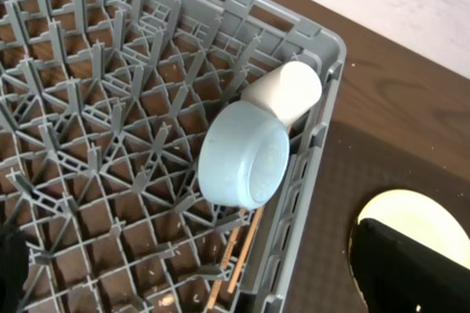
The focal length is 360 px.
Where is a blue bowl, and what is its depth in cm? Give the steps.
Location: (243, 160)
Edges: (228, 205), (260, 108)
Apparent span = √((260 − 228)² + (205 − 108)²) = 102 px
Real span ≈ 10.5 cm
Distance = focal length × real span / apparent span = 360 × 10.5 / 102 = 37.1 cm
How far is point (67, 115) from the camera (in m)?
0.440
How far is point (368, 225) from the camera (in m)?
0.089
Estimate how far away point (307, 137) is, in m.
0.424
